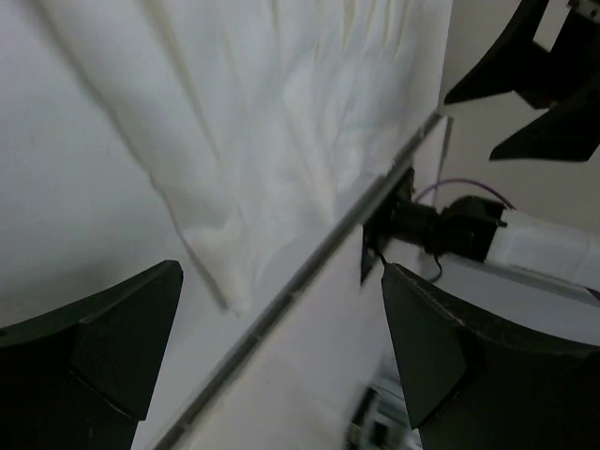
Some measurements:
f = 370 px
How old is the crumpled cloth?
I can't tell the cloth's age from this photo.
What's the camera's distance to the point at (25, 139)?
130 millimeters.
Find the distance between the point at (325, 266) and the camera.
403 millimeters.
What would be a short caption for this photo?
Robot gripper over white fabric
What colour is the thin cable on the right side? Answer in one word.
Purple
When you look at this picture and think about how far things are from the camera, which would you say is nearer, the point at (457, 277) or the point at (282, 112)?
The point at (282, 112).
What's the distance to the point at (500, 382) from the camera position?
64 millimeters.
